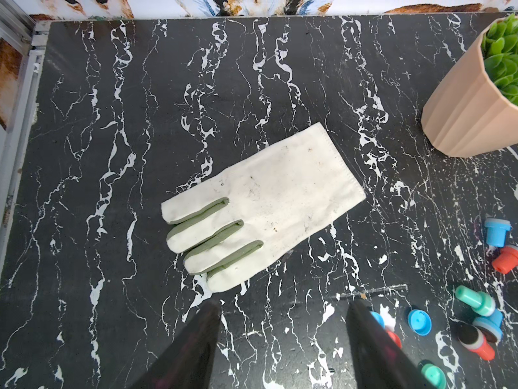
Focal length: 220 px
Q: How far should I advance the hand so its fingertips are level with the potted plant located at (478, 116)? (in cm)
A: 20.1 cm or so.
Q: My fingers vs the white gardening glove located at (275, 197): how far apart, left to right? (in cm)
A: Estimate: 1.3 cm left.
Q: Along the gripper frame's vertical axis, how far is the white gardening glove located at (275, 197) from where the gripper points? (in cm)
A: It's 5.5 cm down in the gripper's frame.
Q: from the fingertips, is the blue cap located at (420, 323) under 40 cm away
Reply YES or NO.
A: YES
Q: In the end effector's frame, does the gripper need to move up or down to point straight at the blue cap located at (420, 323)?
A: In the gripper frame, the vertical direction toward the blue cap located at (420, 323) is down.
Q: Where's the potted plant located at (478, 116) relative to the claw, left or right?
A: Right, no doubt.
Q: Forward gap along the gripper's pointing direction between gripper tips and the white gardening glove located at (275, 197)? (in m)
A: 0.198 m along the approach axis.
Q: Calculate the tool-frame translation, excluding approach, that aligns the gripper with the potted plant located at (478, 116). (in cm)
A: It's 22.7 cm right and 4.5 cm up in the gripper's frame.
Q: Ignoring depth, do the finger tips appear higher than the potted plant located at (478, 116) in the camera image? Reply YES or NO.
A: NO.
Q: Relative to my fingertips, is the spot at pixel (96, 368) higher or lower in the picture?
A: In the picture, the spot at pixel (96, 368) appears lower than the fingertips.
